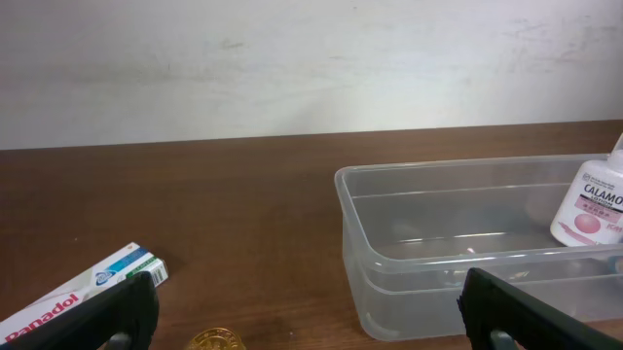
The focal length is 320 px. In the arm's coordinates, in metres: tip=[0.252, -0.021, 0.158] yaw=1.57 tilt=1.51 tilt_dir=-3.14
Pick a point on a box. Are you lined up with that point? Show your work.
Box: at (132, 261)
Going straight down, the gripper lands: below the picture
Offset right in the picture ~ -0.171 m
Offset up in the picture ~ 0.154 m
Picture right, in the arm's axes = (cos(yaw), sin(yaw)) = (cos(1.57), sin(1.57)) = (0.001, 1.000)
Picture up, in the arm's axes = (-sin(yaw), cos(yaw)) = (-1.000, 0.001)
Move = offset right * picture right + offset up * picture up = -0.171 * (0.001, 1.000) + 0.154 * (-1.000, 0.001) = (-0.154, -0.171) m
Goal = tip + move = (0.252, -0.021) + (-0.154, -0.171) = (0.098, -0.192) m
Distance to move = sqrt((-0.154)**2 + (-0.171)**2) = 0.230 m
Lined up (within 0.02 m)? 0.230 >= 0.02, so no
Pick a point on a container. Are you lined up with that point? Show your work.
Container: at (444, 218)
Going straight down, the gripper lands: below the picture
Offset right in the picture ~ 0.147 m
Offset up in the picture ~ 0.213 m
Picture right, in the arm's axes = (cos(yaw), sin(yaw)) = (cos(1.57), sin(1.57)) = (0.001, 1.000)
Picture up, in the arm's axes = (-sin(yaw), cos(yaw)) = (-1.000, 0.001)
Move = offset right * picture right + offset up * picture up = 0.147 * (0.001, 1.000) + 0.213 * (-1.000, 0.001) = (-0.213, 0.147) m
Goal = tip + move = (0.252, -0.021) + (-0.213, 0.147) = (0.039, 0.126) m
Distance to move = sqrt((-0.213)**2 + 0.147**2) = 0.259 m
Lined up (within 0.02 m)? 0.259 >= 0.02, so no
